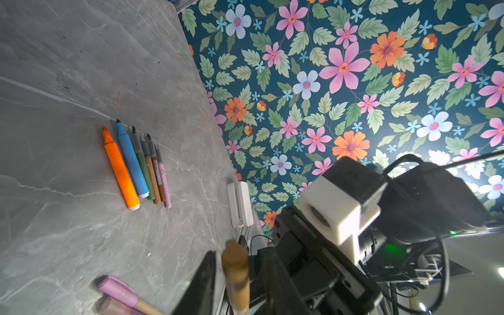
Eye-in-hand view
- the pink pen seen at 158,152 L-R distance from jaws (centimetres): left 15.9
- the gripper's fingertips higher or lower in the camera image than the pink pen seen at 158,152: lower
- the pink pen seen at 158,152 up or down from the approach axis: down
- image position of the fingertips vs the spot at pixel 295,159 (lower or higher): lower
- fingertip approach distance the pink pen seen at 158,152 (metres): 0.253
